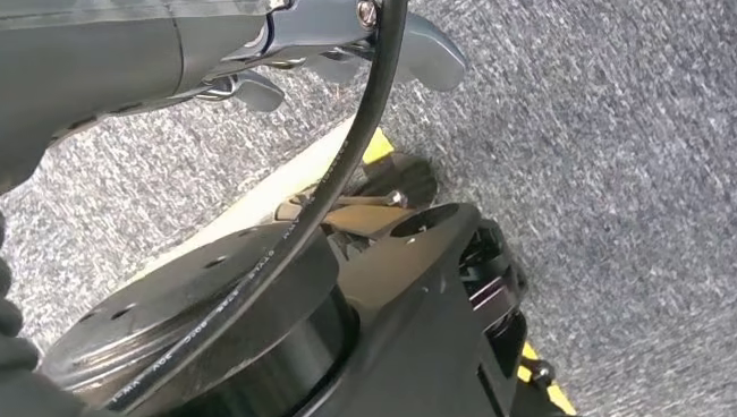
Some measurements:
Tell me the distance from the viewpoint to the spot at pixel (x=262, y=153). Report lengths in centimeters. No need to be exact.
about 72 centimeters
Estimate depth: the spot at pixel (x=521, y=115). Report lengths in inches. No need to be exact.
about 26 inches
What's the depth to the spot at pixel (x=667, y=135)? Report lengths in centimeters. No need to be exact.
about 66 centimeters
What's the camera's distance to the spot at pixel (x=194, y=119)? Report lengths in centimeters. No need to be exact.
about 71 centimeters
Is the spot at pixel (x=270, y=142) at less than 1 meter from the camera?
yes
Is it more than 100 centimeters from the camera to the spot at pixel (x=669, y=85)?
no
